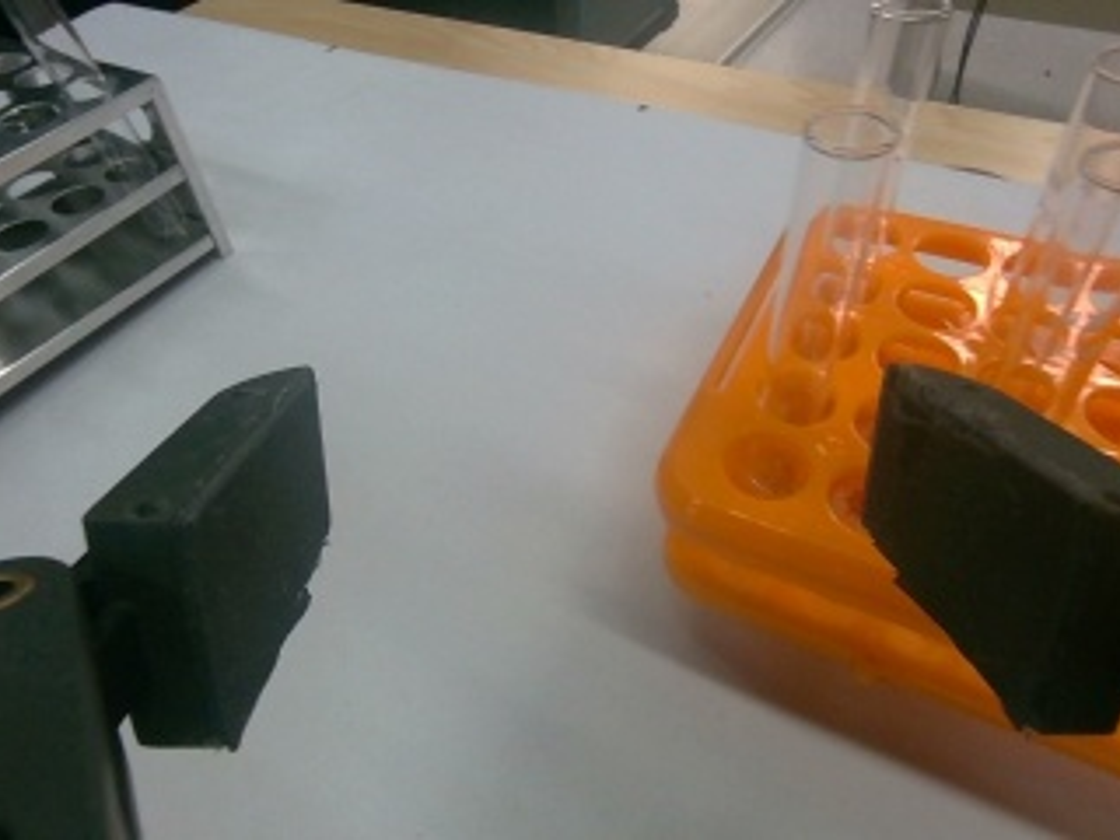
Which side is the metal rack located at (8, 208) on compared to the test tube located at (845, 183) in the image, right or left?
left
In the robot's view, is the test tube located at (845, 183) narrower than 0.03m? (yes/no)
yes
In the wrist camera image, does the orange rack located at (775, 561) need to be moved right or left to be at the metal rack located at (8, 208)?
left
